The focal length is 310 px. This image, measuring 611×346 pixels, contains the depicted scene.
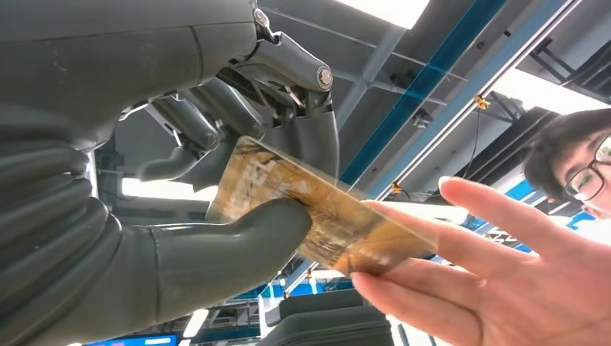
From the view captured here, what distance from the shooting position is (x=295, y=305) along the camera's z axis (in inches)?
21.62

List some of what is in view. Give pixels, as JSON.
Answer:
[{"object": "gold-brown card", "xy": [317, 210]}]
